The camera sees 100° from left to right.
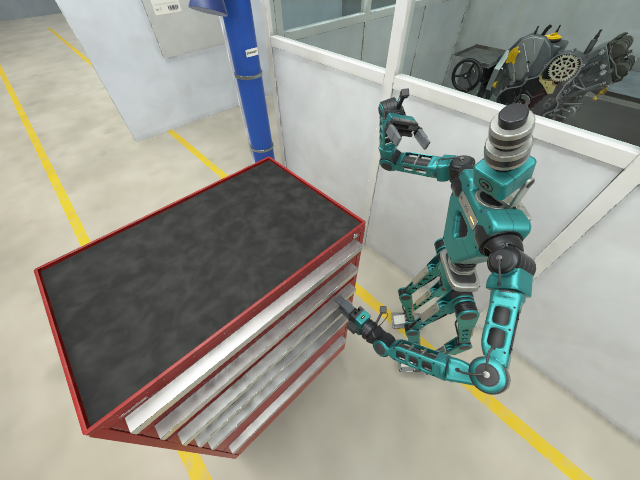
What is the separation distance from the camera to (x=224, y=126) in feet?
12.42

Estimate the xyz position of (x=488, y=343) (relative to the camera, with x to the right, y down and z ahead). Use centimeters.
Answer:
(44.1, 27.1, 71.1)

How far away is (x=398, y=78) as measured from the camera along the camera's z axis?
135.9 cm

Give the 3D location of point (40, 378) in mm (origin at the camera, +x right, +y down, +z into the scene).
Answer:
(-1747, 866, 1697)

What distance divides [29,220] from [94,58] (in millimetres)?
1786

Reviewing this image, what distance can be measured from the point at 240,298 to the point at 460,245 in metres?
0.76

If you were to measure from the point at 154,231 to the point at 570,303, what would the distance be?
1.84 meters

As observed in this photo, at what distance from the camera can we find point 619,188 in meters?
0.97

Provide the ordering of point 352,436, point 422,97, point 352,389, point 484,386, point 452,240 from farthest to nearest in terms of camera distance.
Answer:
point 352,389 → point 352,436 → point 422,97 → point 452,240 → point 484,386

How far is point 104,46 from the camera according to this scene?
285.1 centimetres

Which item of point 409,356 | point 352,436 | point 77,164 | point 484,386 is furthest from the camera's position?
point 77,164

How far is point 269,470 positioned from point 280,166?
151.9 cm

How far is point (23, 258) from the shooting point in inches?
91.01

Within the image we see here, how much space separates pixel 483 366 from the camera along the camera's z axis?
26.77 inches

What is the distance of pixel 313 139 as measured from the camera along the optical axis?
213.7 cm

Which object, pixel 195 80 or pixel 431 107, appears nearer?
pixel 431 107

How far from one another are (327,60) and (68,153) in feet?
11.88

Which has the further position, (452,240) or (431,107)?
(431,107)

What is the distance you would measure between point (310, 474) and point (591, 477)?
1.42 m

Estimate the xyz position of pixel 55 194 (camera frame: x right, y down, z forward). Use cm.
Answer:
(-278.6, -47.9, 285.9)

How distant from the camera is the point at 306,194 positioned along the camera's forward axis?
932 mm

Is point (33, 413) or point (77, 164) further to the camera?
point (77, 164)

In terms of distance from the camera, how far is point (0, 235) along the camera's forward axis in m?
2.49
